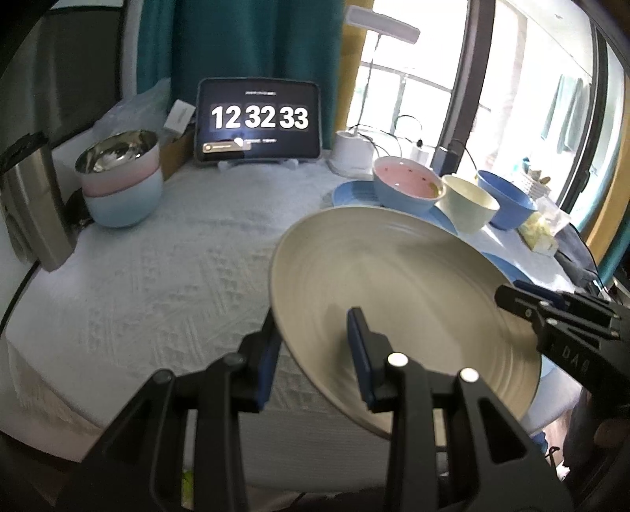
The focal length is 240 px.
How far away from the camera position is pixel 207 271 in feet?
0.74

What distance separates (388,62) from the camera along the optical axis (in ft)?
4.78

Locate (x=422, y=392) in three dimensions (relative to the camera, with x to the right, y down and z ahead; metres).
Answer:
(0.034, 0.044, 0.062)

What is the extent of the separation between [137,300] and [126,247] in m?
0.09

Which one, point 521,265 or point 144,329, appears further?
point 521,265

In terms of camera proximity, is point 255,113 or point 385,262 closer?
point 385,262

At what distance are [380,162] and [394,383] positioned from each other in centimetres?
36.1

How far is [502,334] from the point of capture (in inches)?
5.41

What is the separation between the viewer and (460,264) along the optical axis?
0.19m

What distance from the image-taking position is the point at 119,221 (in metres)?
0.22

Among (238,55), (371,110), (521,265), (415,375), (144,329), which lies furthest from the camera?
(371,110)

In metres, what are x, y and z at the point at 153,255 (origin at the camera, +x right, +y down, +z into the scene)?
(-0.178, 0.002, 0.227)

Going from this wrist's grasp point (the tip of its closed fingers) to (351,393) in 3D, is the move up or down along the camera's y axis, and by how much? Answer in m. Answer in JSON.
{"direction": "down", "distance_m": 0.033}

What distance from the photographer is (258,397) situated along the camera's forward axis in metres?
0.07

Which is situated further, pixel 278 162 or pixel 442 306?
pixel 278 162

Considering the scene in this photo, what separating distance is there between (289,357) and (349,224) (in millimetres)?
116

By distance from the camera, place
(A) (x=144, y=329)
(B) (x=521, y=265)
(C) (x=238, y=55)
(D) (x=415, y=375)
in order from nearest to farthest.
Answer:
(D) (x=415, y=375) < (A) (x=144, y=329) < (B) (x=521, y=265) < (C) (x=238, y=55)

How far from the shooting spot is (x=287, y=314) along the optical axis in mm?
116

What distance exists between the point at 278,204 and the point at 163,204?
0.17m

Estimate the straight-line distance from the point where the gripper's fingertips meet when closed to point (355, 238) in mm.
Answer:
86

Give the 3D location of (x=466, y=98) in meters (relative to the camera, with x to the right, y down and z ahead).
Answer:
(0.435, -0.444, 0.479)

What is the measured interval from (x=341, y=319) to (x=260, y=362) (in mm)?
71

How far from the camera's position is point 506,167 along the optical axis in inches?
71.26

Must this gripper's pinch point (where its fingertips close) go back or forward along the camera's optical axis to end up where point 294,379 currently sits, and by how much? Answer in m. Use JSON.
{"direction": "forward", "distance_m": 0.033}

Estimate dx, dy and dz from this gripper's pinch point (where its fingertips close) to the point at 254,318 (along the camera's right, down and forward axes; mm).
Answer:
(-50, 20, 68)

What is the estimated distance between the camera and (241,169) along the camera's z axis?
0.41 m

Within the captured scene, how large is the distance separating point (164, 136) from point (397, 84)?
2023mm
